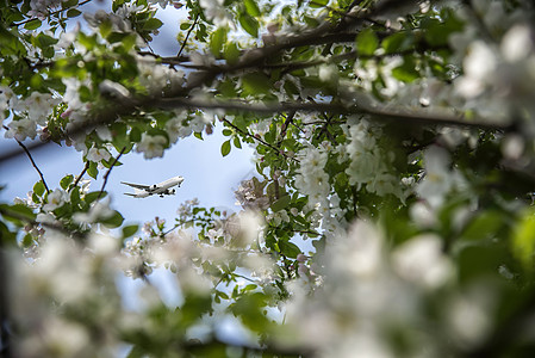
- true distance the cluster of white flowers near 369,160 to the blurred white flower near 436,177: 29.5 cm
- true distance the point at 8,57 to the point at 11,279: 63.0 cm
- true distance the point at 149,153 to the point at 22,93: 30.7 cm
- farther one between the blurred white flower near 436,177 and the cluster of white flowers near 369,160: The cluster of white flowers
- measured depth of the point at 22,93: 109.4 cm
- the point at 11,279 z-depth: 55.0 cm
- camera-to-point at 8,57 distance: 106.8 cm
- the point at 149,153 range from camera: 94.8 cm
